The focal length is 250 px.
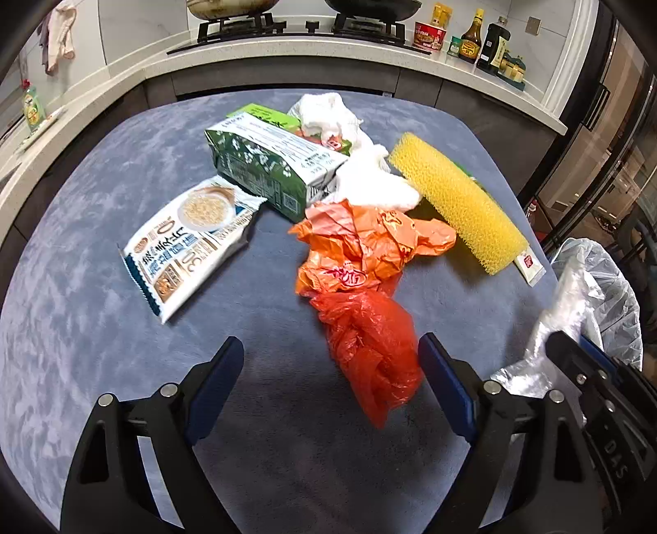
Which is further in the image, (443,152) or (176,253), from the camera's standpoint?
(443,152)

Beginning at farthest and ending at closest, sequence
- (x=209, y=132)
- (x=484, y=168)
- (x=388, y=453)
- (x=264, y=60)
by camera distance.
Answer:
(x=264, y=60) → (x=484, y=168) → (x=209, y=132) → (x=388, y=453)

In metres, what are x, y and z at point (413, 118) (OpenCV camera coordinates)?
(0.124, -0.217, 0.311)

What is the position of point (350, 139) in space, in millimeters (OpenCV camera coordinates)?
(18, -109, 198)

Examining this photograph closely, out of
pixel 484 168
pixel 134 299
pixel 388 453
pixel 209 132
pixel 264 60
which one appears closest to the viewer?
pixel 388 453

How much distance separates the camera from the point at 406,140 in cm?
16.9

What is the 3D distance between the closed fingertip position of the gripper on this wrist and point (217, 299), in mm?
75

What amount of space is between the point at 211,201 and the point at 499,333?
0.238m

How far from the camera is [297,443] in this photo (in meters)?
0.109

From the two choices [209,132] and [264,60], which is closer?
[209,132]

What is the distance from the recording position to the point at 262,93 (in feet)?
1.085

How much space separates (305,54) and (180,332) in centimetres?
60.2

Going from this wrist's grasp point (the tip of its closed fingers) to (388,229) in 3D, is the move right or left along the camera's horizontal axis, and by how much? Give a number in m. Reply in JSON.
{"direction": "right", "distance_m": 0.030}

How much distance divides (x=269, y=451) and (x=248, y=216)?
0.146 meters

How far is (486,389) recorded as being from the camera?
6.6 cm

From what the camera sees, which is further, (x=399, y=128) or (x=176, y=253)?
(x=399, y=128)

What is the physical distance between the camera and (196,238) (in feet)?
0.511

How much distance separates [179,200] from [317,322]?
154mm

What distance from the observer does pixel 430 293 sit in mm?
162

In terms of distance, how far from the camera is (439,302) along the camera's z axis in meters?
0.159

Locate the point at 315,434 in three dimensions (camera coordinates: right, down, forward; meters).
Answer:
(-0.007, 0.089, 0.112)

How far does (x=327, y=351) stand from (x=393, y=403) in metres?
0.048

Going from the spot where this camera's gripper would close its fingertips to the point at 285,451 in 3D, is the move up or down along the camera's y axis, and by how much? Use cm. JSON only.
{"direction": "down", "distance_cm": 6.3}

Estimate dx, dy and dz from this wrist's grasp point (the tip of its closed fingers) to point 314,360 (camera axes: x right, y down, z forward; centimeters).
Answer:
(-0.8, 1.7, 0.4)

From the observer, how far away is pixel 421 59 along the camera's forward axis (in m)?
0.420

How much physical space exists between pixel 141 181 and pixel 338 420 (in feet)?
0.952

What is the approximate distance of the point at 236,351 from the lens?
0.106m
